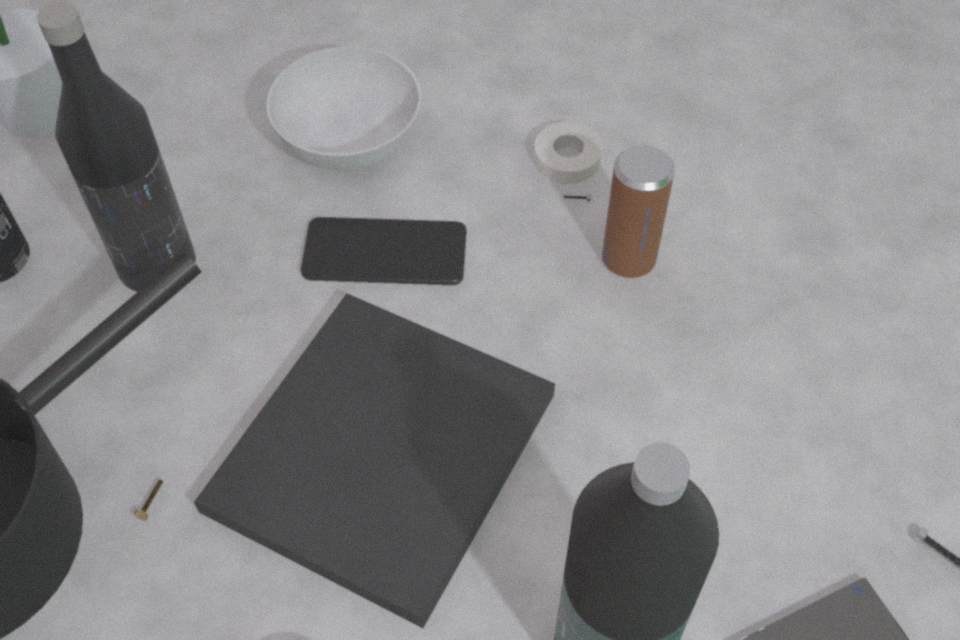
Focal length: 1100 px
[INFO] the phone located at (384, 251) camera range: 106.6 cm
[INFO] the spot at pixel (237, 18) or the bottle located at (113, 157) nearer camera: The bottle located at (113, 157)
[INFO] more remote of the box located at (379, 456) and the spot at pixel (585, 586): The box located at (379, 456)
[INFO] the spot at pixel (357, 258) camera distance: 106.1 cm
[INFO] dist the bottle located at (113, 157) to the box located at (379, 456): 32.8 cm
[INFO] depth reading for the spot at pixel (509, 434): 93.4 cm
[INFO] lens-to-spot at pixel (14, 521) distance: 79.0 cm
